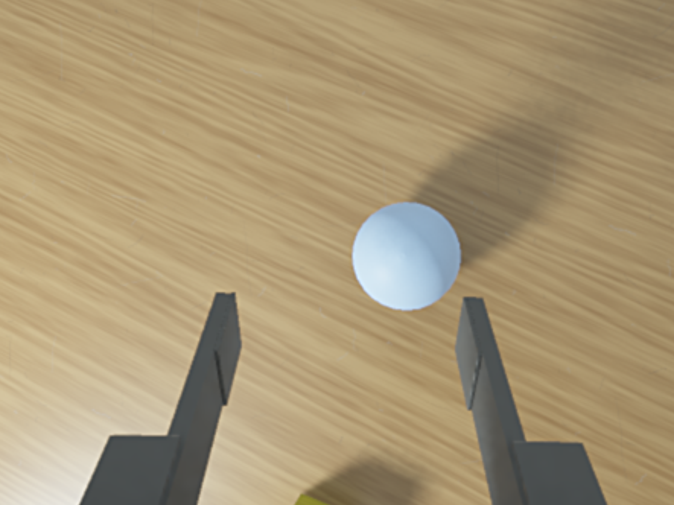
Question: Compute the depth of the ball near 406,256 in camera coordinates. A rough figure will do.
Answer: Approximately 19 cm.

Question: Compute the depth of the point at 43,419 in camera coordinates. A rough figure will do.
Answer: Approximately 26 cm.

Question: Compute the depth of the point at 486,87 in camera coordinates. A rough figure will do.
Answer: Approximately 22 cm.

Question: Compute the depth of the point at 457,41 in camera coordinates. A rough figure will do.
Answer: Approximately 22 cm.

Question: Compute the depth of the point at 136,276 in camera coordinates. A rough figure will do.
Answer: Approximately 25 cm.

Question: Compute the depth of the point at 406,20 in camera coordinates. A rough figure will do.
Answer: Approximately 22 cm.

